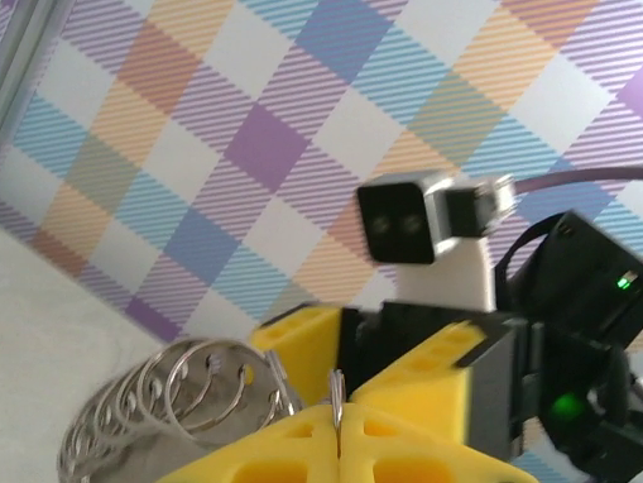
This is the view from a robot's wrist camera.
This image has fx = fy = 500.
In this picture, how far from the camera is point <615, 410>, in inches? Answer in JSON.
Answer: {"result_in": 10.7}
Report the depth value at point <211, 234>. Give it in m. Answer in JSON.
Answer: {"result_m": 0.718}
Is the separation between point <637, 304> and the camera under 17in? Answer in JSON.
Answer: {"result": true}
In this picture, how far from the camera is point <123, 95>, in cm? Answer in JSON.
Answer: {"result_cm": 68.0}
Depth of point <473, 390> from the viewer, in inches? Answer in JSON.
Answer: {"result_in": 6.2}
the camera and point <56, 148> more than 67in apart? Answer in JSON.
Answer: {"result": false}
